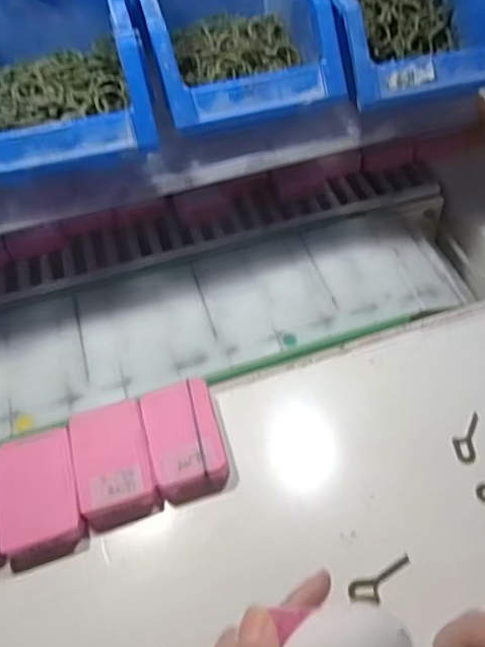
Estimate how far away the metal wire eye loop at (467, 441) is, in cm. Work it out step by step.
Edges: (473, 411), (469, 464)
True size ≈ 3.6 cm
Size in pixels = √((473 - 469)² + (464 - 411)²) = 53 px
Focal length ≈ 590 px
Depth = focal length · true size / size in pixels = 590 · 3.6 / 53 = 40.1 cm
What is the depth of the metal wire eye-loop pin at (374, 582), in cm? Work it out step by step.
Edges: (347, 594), (410, 562)
True size ≈ 4.1 cm
Size in pixels = √((410 - 347)² + (594 - 562)²) = 71 px
Depth = focal length · true size / size in pixels = 590 · 4.1 / 71 = 34.1 cm
